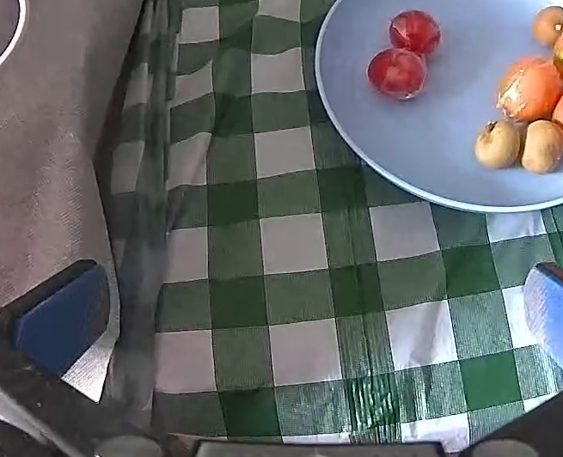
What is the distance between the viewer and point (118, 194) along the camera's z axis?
0.339 m

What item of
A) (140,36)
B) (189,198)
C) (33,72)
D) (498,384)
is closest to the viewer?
(33,72)

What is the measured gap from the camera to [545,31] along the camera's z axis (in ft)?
1.169

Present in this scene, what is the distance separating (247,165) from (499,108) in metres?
0.149

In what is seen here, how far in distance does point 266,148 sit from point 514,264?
151 mm

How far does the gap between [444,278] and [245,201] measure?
0.373 ft

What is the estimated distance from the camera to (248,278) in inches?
12.88

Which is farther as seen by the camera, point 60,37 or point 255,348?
point 255,348

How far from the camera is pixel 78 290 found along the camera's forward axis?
12.7 cm

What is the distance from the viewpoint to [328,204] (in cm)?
34.1

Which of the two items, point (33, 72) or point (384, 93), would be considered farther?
point (384, 93)

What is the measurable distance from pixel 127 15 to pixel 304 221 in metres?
0.158

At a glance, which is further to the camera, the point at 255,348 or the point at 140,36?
the point at 140,36

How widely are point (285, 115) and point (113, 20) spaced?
0.114 metres

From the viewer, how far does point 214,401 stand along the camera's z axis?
30.4 centimetres

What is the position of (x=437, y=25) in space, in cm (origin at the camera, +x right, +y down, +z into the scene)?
(9.4, -12.1, 36.2)

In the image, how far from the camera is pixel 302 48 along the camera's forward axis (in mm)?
389

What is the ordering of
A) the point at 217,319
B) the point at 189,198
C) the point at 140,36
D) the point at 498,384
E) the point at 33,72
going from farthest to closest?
1. the point at 140,36
2. the point at 189,198
3. the point at 217,319
4. the point at 498,384
5. the point at 33,72

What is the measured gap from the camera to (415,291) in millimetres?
316

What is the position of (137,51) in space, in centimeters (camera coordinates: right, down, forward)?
(-9.2, -10.9, 38.7)

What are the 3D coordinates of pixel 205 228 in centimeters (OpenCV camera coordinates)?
(-4.0, 0.0, 34.1)

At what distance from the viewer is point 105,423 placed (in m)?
0.072

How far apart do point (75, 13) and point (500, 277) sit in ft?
0.824
